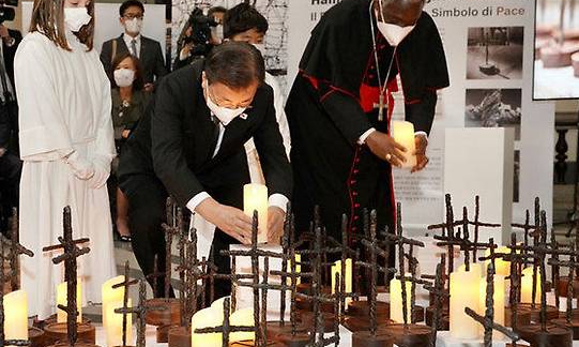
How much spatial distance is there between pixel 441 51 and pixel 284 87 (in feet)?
7.80

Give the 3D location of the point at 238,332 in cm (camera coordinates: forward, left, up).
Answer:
(284, 14, -42)

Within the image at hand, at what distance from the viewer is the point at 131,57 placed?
26.8ft

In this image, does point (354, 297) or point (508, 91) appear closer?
point (354, 297)

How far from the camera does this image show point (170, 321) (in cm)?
328

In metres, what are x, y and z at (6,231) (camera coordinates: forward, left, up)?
(8.87, 2.36, -0.49)

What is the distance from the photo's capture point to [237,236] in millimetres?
3666

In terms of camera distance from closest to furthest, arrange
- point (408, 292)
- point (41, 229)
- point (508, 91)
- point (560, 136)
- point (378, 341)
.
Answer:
point (378, 341) → point (408, 292) → point (41, 229) → point (508, 91) → point (560, 136)

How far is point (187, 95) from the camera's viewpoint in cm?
410

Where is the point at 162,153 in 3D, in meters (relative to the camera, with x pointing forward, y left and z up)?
(4.04, 0.48, 0.08)

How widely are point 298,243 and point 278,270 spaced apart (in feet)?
0.39

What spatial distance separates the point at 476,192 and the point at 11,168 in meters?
4.26

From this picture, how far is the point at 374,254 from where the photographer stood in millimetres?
3022

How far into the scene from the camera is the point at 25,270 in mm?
4506

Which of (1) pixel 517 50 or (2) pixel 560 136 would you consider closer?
(1) pixel 517 50

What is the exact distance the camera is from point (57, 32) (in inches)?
176

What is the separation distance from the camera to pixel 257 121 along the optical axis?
4125 millimetres

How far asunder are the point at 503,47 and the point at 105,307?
4556mm

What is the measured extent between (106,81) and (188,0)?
3.08 m

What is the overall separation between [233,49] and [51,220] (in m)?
1.36

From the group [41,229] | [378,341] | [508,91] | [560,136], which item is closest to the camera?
[378,341]

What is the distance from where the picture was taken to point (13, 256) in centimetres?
309

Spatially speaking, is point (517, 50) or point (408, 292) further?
point (517, 50)
